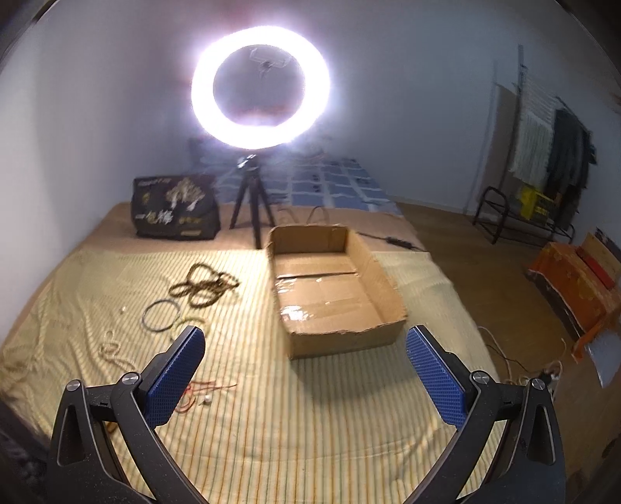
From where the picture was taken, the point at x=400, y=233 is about 63.7 cm away.
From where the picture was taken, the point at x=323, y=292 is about 40.4 cm away.
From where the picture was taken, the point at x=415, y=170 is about 168.3 cm away.
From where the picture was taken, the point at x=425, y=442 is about 19.6 cm away.
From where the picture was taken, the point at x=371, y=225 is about 65.9 cm away.
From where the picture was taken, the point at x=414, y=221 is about 155.0 cm away.
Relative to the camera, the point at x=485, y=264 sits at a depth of 116.0 cm.
